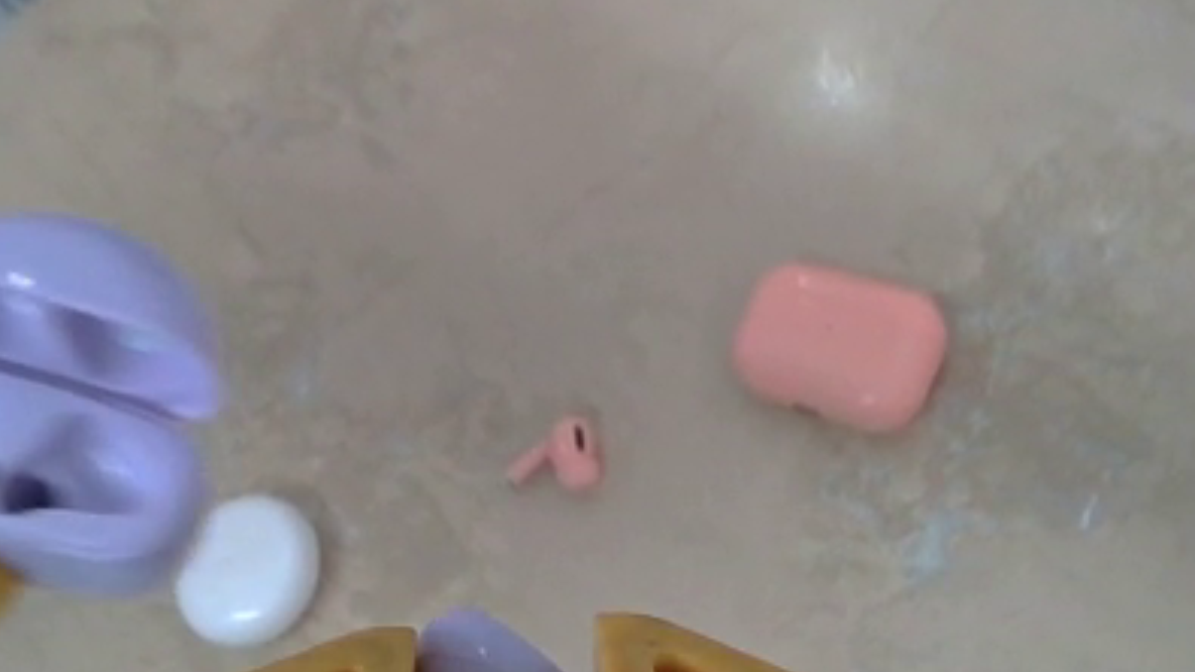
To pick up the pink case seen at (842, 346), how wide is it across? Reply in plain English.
5.7 centimeters wide.
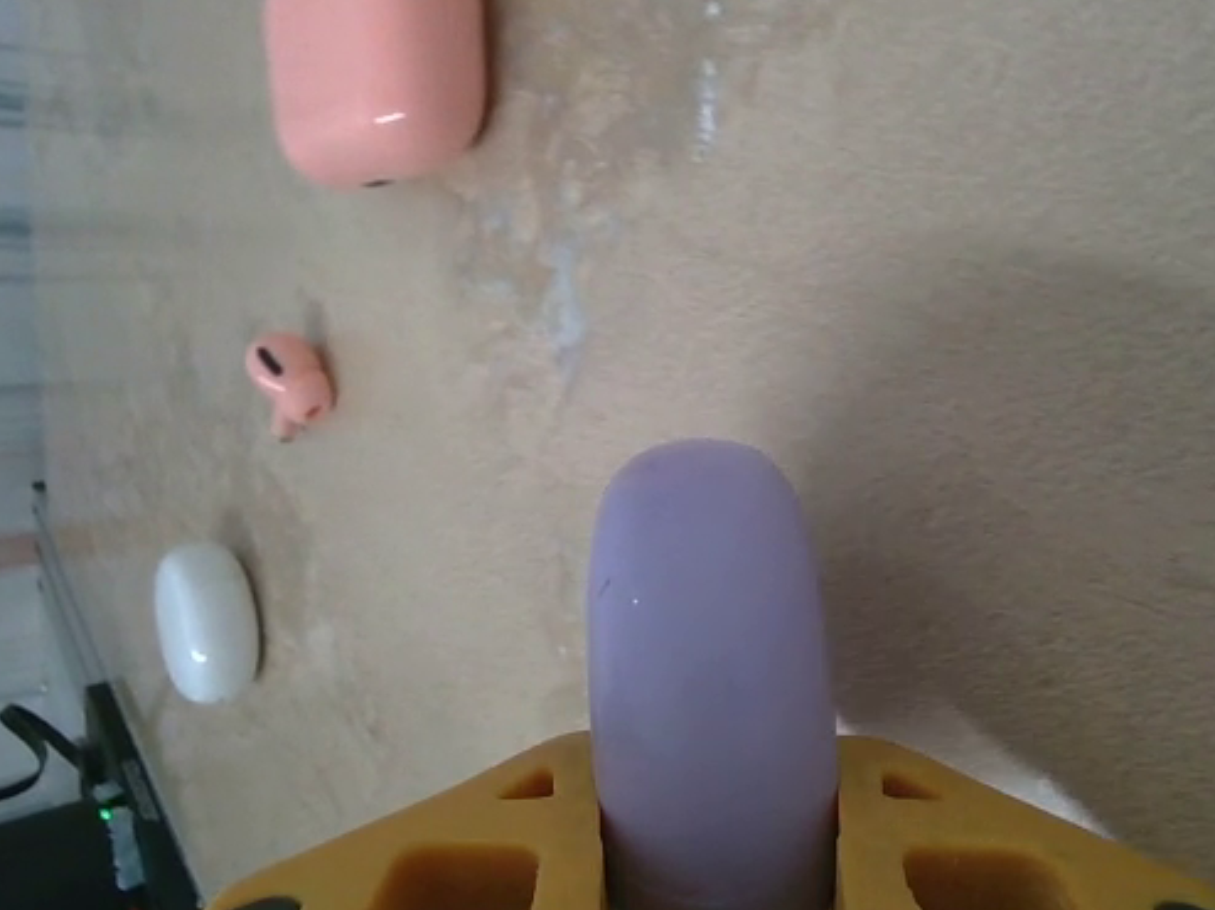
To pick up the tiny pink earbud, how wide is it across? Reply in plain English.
1.5 centimeters wide.
